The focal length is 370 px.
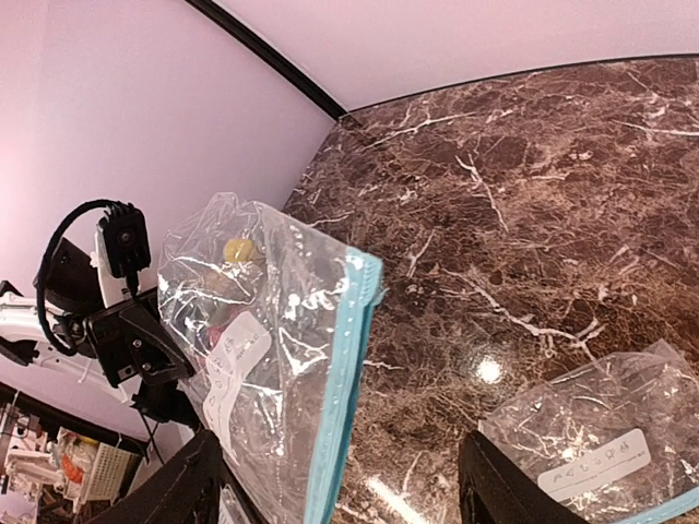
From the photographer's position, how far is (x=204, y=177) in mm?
796

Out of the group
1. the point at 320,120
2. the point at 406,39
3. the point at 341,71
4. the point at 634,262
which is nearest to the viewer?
the point at 634,262

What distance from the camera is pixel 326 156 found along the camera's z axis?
2.722ft

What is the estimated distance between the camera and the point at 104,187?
67.6 cm

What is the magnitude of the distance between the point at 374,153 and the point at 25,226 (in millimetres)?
736

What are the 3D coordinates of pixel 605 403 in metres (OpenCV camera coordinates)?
(0.205, 0.108, 0.223)

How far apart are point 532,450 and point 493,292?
0.162 metres

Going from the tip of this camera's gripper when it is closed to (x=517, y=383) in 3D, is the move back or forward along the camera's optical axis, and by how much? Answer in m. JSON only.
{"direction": "forward", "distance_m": 0.197}

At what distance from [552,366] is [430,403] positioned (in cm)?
12.5

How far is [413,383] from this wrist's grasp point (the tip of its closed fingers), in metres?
0.299

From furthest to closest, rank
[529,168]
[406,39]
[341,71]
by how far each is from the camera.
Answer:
[341,71], [406,39], [529,168]

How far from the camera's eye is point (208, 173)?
0.798 metres

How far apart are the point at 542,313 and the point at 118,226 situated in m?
0.358

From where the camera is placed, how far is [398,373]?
0.393 meters

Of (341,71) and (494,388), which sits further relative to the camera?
(341,71)

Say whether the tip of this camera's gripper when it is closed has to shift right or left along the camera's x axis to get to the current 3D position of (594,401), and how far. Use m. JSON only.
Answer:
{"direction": "right", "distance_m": 0.199}

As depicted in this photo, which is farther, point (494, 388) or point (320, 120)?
point (320, 120)

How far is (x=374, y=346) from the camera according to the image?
1.449 ft

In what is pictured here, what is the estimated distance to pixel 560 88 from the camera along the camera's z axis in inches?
15.86

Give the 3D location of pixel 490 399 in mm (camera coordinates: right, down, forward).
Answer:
(136, 122, 301)

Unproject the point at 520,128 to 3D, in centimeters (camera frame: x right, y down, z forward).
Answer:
(23.7, -17.6, 43.0)

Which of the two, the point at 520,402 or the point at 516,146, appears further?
the point at 516,146

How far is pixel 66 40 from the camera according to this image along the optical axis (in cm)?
56.1

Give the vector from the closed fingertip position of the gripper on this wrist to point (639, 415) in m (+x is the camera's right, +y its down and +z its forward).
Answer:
(0.221, 0.061, 0.105)

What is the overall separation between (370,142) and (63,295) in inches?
23.36

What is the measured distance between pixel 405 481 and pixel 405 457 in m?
0.025

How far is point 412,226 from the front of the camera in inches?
19.59
